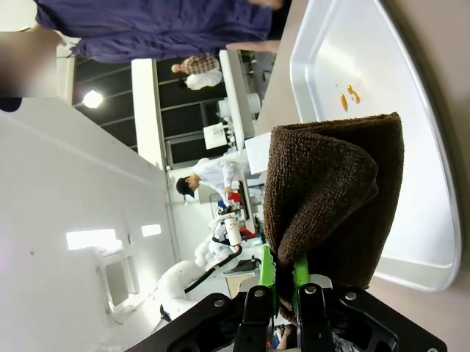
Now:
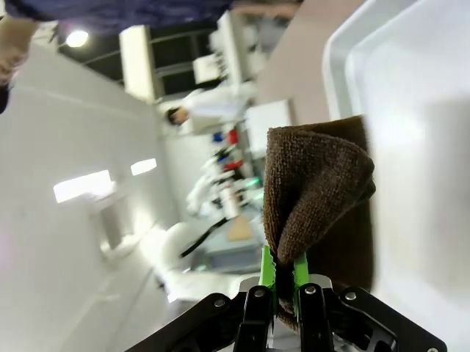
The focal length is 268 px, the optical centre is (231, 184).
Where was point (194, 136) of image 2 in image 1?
[200, 204]
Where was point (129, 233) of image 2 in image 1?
[134, 292]
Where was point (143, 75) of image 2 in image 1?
[154, 143]
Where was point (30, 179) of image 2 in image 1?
[43, 221]
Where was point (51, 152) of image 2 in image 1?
[65, 201]
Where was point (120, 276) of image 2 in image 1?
[122, 330]
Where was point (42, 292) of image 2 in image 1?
[43, 329]
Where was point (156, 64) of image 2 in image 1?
[165, 132]
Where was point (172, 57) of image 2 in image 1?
[182, 127]
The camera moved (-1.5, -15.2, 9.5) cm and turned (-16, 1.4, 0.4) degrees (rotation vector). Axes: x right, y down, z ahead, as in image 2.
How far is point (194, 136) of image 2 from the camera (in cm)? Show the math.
Match in image 1: (200, 204)
Lens distortion: small
With the camera's turn undone = (200, 204) rotated by (16, -1.4, -0.4) degrees = (193, 129)
Parallax in y = 129 - 136 = -7 px, too small to triangulate
Depth ≈ 588.0 cm
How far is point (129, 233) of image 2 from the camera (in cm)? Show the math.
Match in image 1: (134, 292)
Lens distortion: too large to triangulate
Depth ≈ 332.7 cm
